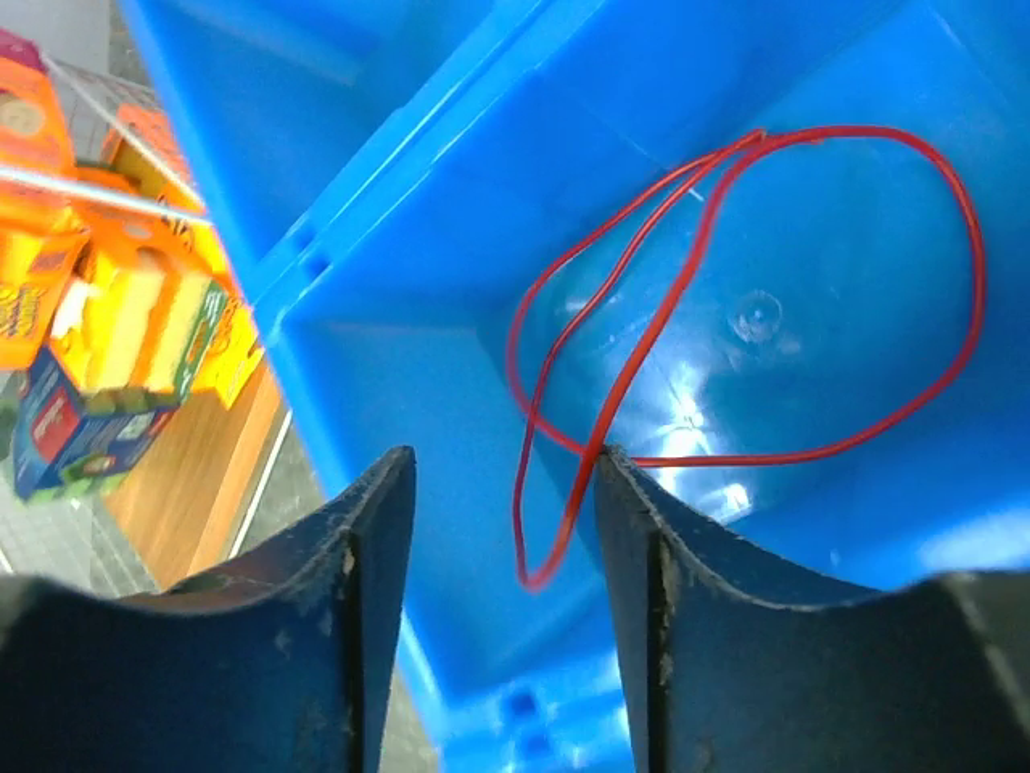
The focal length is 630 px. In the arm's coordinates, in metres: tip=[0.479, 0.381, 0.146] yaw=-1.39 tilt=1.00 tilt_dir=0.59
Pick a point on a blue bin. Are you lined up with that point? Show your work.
Blue bin: at (398, 157)
Where the gripper would land if lowered vertically: (663, 432)
Error right in the picture: about -0.039 m
Error up in the picture: about 0.082 m
Picture right, in the arm's axes = (cos(yaw), sin(yaw)) = (cos(-1.39), sin(-1.39)) = (0.180, -0.984)
Picture up, in the arm's axes = (-sin(yaw), cos(yaw)) = (0.984, 0.180)
Move = error right * picture right + error up * picture up = -0.039 * (0.180, -0.984) + 0.082 * (0.984, 0.180) = (0.074, 0.053) m
New position = tip + move = (0.479, 0.381) + (0.074, 0.053) = (0.553, 0.434) m
Distance to move = sqrt(0.074^2 + 0.053^2) = 0.091 m
Lined up (within 0.02 m)? 0.091 >= 0.02, so no
